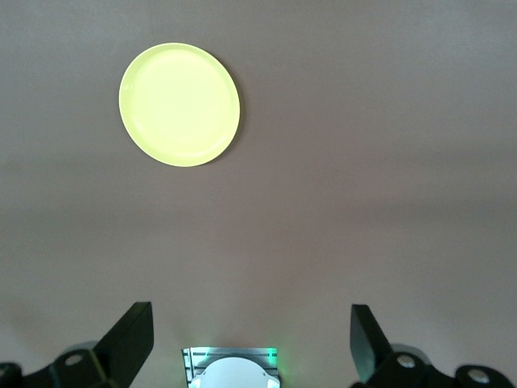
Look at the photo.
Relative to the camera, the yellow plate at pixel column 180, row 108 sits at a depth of 20.8in.
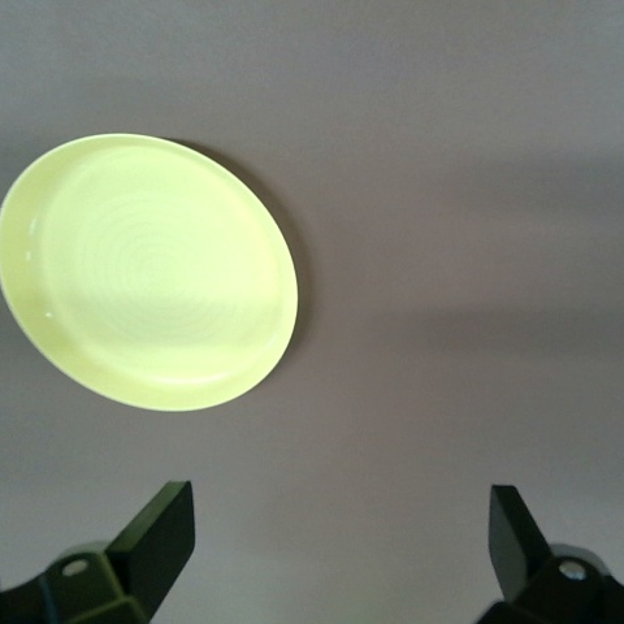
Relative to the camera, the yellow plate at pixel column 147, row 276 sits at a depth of 12.9in.
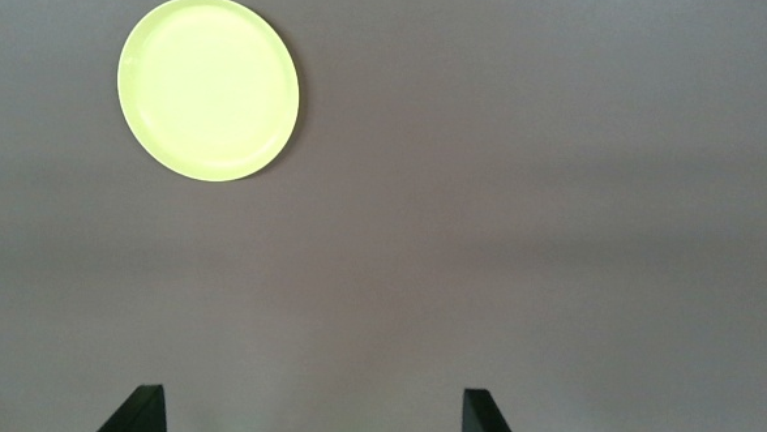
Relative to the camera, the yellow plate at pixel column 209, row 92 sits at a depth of 20.8in.
